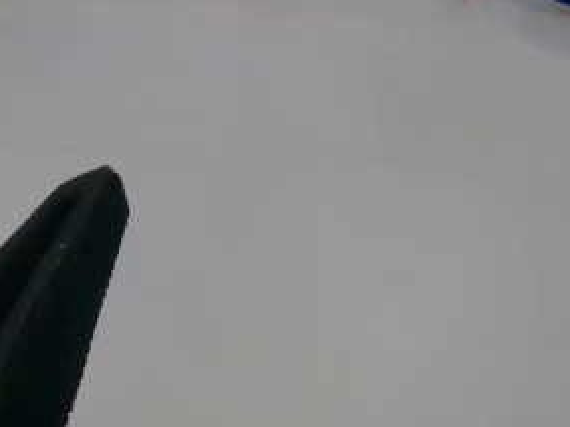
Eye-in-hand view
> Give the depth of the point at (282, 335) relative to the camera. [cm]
26.7 cm
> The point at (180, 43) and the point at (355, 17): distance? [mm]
128 mm
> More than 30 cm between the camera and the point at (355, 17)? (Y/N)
Y
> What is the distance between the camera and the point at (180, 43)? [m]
0.425 m
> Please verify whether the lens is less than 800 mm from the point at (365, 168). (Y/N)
Y
